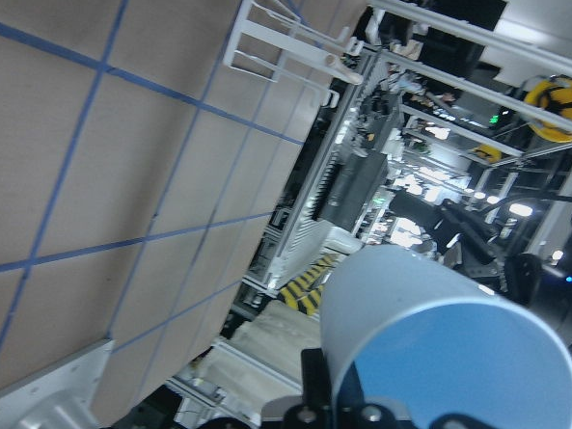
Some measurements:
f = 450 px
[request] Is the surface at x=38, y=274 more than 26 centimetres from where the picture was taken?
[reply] yes
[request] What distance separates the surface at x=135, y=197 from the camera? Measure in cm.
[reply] 74.4 centimetres, roughly.
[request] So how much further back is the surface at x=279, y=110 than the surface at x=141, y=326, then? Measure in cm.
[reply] Estimated 16.4 centimetres.
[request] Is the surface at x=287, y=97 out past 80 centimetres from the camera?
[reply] yes
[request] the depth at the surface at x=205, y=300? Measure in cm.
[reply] The depth is 135.0 centimetres.
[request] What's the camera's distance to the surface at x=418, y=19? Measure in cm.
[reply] 125.2 centimetres or so.
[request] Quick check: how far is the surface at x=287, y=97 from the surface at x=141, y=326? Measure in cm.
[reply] Estimated: 68.0 centimetres.
